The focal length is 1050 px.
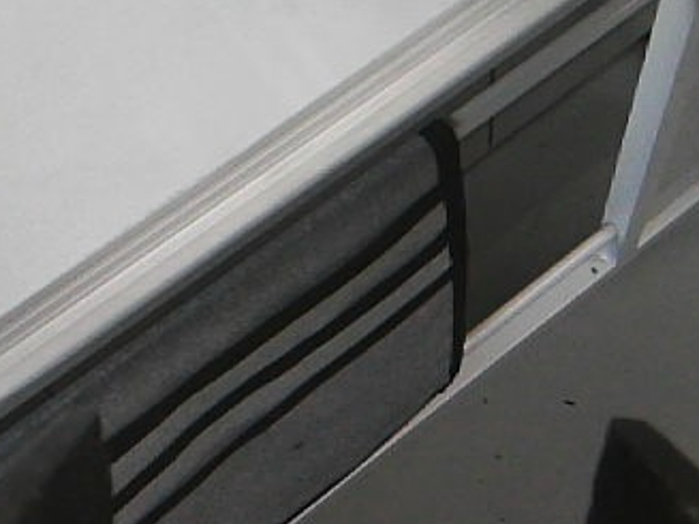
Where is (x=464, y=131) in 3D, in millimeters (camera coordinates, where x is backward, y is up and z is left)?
(-416, 52, -46)

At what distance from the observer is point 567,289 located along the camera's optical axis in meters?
0.688

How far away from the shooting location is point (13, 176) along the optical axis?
248 mm

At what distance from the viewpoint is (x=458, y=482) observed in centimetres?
105.5

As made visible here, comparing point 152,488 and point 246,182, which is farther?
point 152,488

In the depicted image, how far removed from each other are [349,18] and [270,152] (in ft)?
0.137

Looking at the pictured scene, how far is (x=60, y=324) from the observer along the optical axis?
270 mm

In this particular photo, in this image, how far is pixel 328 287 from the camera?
16.51 inches

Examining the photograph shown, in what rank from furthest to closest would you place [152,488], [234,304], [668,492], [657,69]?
1. [657,69]
2. [152,488]
3. [234,304]
4. [668,492]

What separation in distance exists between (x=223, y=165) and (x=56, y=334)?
0.060m

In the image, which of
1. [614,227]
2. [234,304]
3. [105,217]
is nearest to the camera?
[105,217]

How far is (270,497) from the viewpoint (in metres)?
0.562

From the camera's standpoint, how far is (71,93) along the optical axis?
0.247m

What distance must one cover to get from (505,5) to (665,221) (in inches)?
17.70

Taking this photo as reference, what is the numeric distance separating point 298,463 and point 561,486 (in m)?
0.560

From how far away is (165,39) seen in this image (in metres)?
0.253

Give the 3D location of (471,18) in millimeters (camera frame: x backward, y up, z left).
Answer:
(-295, 69, -35)

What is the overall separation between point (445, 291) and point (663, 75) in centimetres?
15.1

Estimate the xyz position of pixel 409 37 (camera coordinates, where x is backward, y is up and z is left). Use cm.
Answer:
(-28.8, 6.2, -1.7)

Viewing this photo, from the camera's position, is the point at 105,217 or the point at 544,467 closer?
the point at 105,217

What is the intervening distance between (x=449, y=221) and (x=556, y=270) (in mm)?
230

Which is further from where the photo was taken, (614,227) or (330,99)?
(614,227)

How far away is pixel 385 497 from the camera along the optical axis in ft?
3.461
